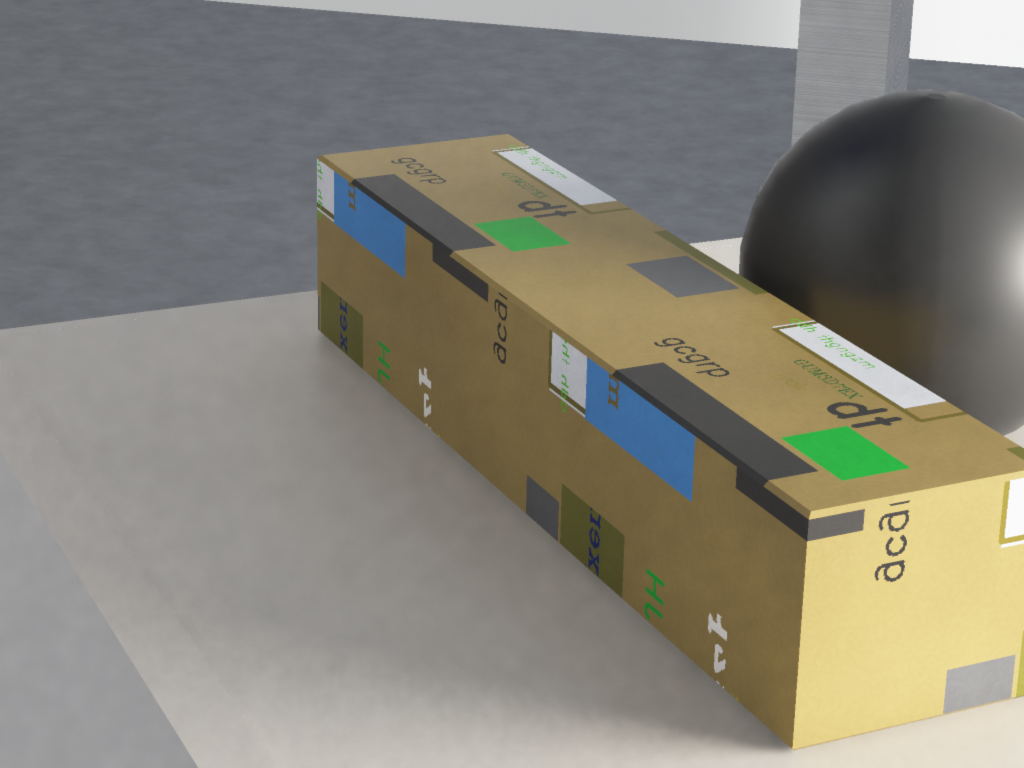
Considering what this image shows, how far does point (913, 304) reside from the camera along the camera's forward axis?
437 mm

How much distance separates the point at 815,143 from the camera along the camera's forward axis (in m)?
0.456

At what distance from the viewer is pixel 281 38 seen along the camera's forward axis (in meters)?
5.181

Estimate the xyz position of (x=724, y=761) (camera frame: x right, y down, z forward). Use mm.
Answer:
(31, 55, 370)

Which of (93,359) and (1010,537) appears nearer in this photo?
(1010,537)

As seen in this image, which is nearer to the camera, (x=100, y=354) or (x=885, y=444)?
(x=885, y=444)

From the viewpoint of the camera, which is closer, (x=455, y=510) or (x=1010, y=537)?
(x=1010, y=537)

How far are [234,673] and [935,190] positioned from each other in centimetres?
14.7

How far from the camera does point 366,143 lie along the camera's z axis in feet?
14.778

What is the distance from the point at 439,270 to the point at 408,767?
0.408 feet

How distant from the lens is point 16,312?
3678 mm

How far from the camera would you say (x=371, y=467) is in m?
0.465

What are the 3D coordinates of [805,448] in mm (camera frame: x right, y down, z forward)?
(44, 10, 380)

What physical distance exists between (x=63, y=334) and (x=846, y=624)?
8.45 inches

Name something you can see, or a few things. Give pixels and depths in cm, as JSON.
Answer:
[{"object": "ball", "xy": [907, 242], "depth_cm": 43.7}]

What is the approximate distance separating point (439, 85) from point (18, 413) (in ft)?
14.524

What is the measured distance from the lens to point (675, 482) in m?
0.393

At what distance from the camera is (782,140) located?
15.017 ft
